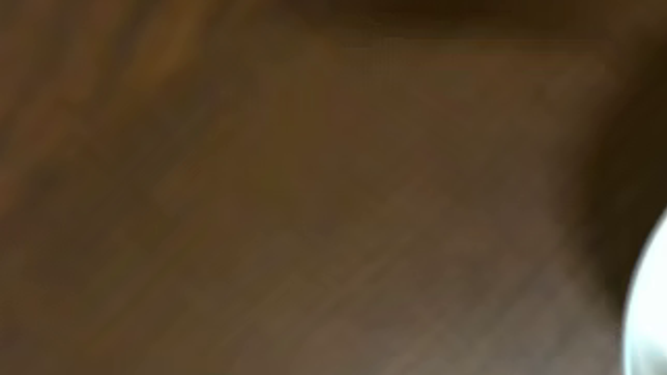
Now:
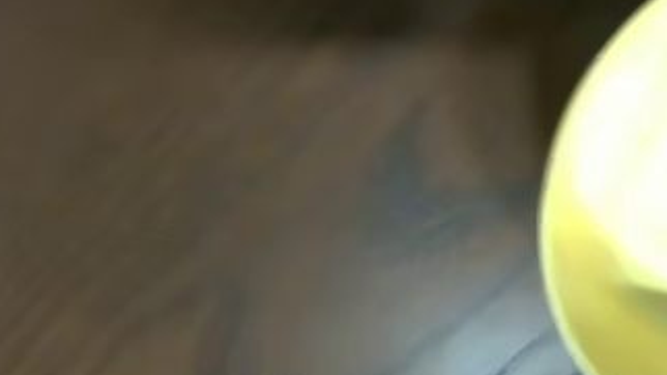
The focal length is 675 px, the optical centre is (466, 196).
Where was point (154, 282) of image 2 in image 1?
out of view
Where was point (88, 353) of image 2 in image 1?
out of view
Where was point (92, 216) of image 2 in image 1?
out of view
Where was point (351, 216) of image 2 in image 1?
out of view
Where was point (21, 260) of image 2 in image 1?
out of view
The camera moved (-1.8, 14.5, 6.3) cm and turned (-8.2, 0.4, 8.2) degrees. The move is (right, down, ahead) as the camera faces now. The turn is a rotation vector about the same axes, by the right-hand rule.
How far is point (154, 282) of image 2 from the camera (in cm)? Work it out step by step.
Same point in image 1: out of view, so can't triangulate
Estimated depth ≈ 19.9 cm
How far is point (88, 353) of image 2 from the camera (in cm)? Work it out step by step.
Same point in image 1: out of view, so can't triangulate
Estimated depth ≈ 20.5 cm
